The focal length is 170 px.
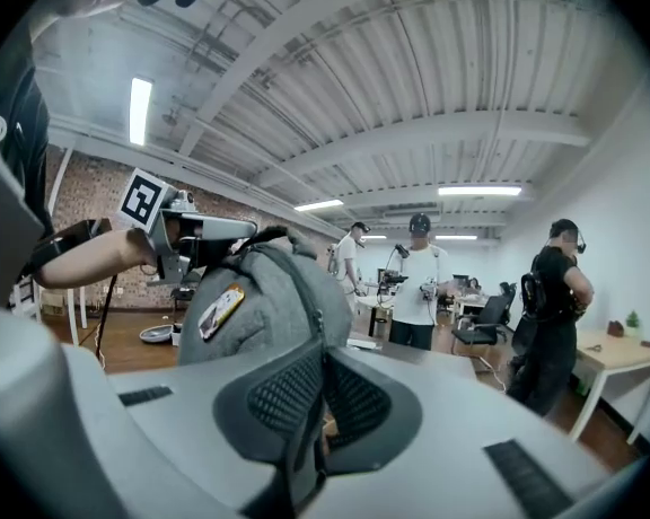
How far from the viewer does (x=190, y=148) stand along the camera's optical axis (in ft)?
6.28

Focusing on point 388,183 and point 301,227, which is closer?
point 388,183

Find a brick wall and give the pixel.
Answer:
[79, 184]

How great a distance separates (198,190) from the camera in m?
2.83

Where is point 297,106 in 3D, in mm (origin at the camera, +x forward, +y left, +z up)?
(1625, 334, 1844)

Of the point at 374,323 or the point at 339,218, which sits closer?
the point at 374,323

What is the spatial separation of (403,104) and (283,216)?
360.3 centimetres

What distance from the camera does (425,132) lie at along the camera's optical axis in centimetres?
150.7

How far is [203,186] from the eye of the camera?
2.80 metres

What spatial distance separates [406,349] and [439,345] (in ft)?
8.54

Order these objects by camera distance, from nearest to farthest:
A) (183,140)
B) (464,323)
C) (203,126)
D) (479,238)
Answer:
(203,126) < (183,140) < (464,323) < (479,238)

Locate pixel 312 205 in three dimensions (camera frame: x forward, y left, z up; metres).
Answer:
(3.520, 0.277, 1.140)

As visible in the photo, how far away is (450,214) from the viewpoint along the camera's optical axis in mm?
3992

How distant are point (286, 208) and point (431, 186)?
3.46 meters

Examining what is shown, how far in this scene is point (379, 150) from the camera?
193.2 cm

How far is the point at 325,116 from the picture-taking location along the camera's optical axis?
5.816 ft

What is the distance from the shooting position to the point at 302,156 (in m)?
2.56

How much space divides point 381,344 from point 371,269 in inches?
187.37
